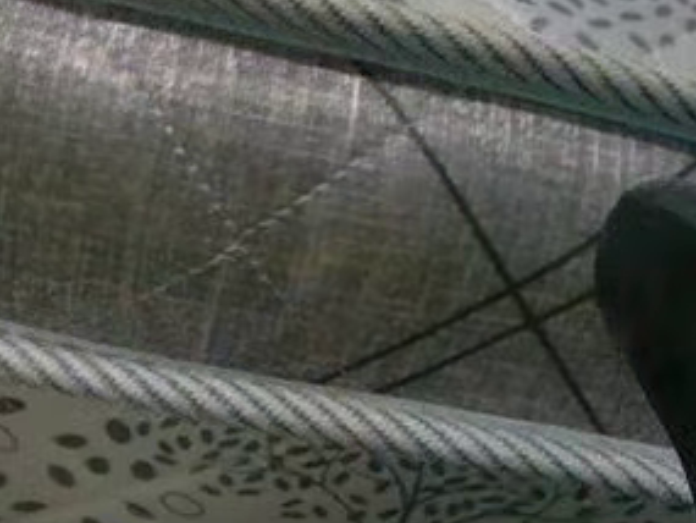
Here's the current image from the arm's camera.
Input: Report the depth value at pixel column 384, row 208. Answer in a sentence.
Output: From the viewpoint of this photo, pixel column 384, row 208 is 17.5 cm away.
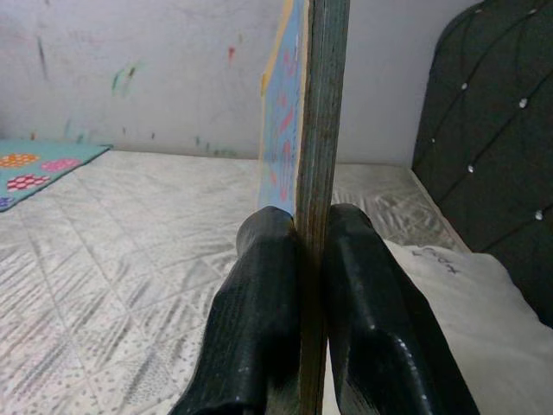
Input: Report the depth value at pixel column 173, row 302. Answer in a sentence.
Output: From the viewpoint of this photo, pixel column 173, row 302 is 66.8 cm away.
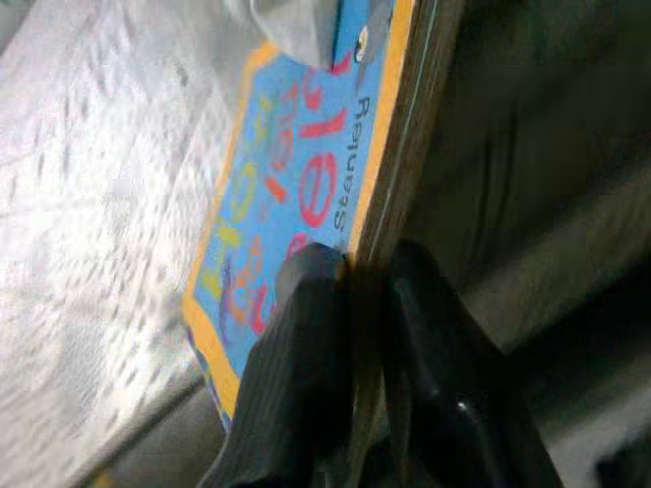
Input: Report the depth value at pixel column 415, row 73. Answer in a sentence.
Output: From the viewpoint of this photo, pixel column 415, row 73 is 7.6 cm away.
